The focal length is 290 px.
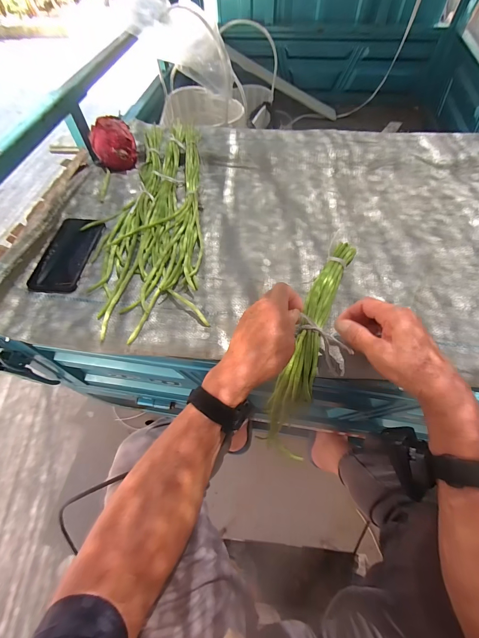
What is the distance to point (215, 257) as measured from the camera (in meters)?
0.515

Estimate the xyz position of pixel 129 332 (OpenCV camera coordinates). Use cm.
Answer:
(-16.3, 2.0, 42.7)

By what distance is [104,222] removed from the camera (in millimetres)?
560

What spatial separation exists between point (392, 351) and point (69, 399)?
1371 millimetres

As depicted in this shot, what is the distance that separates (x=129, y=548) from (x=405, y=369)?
31.0 centimetres

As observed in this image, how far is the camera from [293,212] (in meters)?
0.569

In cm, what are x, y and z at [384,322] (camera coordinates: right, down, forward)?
(16.6, 0.4, 32.9)

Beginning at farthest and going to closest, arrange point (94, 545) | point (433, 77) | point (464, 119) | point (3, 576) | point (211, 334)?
point (433, 77) > point (464, 119) > point (3, 576) > point (211, 334) > point (94, 545)

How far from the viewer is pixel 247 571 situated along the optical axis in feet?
2.083

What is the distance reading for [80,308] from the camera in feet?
1.497

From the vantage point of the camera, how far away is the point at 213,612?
0.346 meters

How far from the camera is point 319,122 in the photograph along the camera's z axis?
4.247 feet

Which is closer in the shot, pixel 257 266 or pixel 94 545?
pixel 94 545

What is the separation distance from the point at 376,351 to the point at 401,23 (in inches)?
60.46

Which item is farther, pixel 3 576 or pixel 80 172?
pixel 3 576

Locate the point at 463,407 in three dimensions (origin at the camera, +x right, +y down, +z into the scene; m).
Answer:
(0.210, 0.083, 0.270)

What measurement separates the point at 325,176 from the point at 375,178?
10.8 centimetres

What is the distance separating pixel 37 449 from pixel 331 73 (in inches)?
81.18

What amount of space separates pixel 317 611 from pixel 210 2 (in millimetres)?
2181

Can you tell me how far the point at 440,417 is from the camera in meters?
0.281

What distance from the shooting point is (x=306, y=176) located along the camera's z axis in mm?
642

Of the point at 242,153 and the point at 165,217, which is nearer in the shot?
the point at 165,217

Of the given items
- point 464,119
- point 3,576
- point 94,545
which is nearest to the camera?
point 94,545
